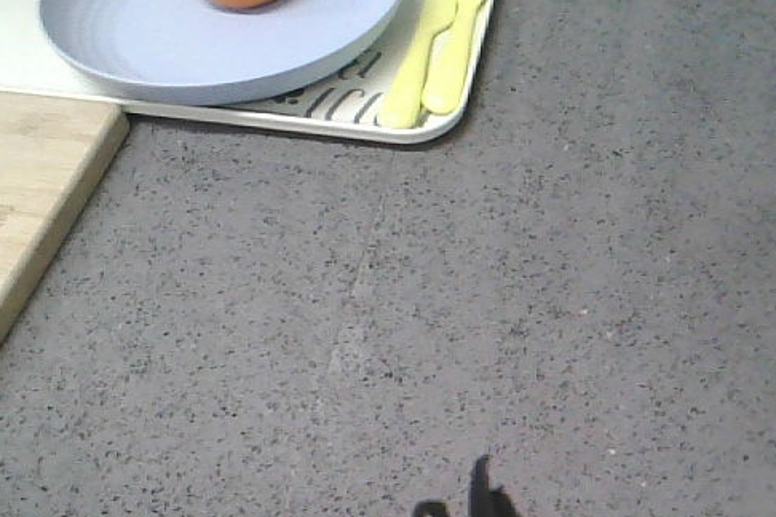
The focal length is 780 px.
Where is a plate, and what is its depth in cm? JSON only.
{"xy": [152, 39], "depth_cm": 49.9}
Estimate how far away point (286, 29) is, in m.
0.50
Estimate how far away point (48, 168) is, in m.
0.42
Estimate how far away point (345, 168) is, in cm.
43.2
